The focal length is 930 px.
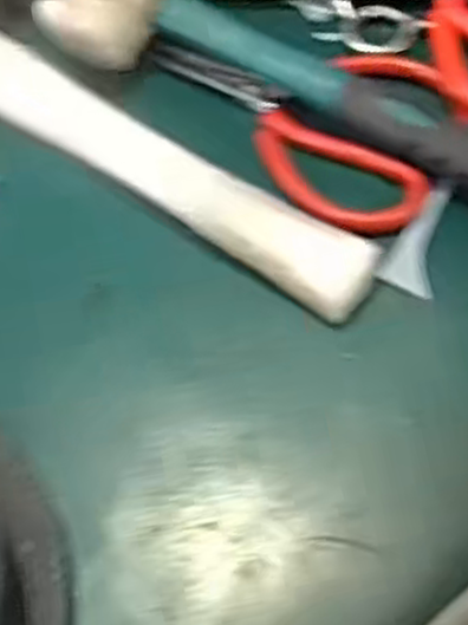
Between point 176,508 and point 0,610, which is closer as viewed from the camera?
point 0,610

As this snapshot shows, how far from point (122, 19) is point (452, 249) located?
18.8 cm

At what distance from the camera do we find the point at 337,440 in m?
0.38

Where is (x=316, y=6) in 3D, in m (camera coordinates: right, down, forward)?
(0.042, -0.155, 0.478)

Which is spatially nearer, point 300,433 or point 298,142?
point 300,433

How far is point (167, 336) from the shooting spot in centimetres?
40.2

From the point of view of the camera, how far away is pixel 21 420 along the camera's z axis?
384 millimetres

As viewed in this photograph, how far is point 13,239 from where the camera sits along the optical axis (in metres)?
0.43

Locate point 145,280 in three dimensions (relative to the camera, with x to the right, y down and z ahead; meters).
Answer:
(-0.039, -0.014, 0.413)

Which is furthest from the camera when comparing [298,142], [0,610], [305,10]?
[305,10]

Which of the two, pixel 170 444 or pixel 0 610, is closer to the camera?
pixel 0 610

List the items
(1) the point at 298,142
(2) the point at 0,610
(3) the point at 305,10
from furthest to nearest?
(3) the point at 305,10, (1) the point at 298,142, (2) the point at 0,610

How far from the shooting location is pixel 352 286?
15.11 inches

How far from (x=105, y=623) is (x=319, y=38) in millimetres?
296

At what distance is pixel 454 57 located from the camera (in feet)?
1.44

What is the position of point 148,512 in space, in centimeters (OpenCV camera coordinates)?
(-3.4, 7.9, 36.5)

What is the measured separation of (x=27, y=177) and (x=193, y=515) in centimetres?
17.9

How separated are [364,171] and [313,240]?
54 millimetres

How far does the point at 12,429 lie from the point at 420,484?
169 millimetres

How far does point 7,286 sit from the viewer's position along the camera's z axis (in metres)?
0.42

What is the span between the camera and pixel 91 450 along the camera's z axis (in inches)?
14.86

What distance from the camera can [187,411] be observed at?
15.17 inches

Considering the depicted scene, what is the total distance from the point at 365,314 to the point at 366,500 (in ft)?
0.26
